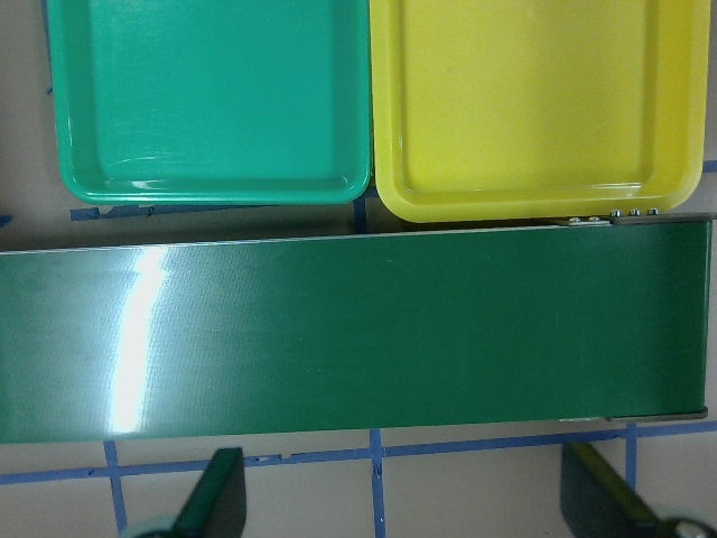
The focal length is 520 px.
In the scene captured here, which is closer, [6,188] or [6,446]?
[6,188]

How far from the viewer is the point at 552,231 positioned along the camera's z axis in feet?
1.259

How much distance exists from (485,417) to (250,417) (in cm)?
18.2

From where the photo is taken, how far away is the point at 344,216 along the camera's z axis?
0.451 metres

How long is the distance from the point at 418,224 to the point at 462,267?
0.078 m

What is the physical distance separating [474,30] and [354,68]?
0.105 meters

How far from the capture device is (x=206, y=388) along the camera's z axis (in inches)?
15.81

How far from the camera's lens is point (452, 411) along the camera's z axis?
404mm

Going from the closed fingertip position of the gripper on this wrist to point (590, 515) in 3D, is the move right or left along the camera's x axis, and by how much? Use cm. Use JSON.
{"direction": "right", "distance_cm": 4.4}

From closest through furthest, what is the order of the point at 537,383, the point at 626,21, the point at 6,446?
the point at 537,383 → the point at 626,21 → the point at 6,446

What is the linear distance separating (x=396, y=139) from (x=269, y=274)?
0.150 meters

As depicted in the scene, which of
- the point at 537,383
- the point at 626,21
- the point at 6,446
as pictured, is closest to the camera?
the point at 537,383

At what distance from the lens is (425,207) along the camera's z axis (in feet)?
1.381

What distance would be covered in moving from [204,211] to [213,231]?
19mm

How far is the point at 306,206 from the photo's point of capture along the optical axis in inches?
17.68

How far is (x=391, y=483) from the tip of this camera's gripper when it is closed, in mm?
357

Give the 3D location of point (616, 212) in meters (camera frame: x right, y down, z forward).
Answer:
(0.193, -0.043, 0.392)

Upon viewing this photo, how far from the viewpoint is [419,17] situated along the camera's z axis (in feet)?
1.394

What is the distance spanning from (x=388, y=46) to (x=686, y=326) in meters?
0.313

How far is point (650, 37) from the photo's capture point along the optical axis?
42.7 cm

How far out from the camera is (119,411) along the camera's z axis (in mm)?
404

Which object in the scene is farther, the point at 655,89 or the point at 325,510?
the point at 325,510

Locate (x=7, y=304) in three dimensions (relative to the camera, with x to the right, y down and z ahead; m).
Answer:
(-0.266, 0.027, 0.391)

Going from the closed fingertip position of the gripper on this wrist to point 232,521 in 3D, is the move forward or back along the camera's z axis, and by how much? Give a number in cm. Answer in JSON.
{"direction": "back", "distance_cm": 2.8}

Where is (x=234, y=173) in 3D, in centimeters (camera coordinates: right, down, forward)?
(-10.7, -8.1, 44.3)

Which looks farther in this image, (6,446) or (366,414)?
(6,446)

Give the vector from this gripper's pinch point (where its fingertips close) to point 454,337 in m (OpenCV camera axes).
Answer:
(0.059, -0.005, 0.236)
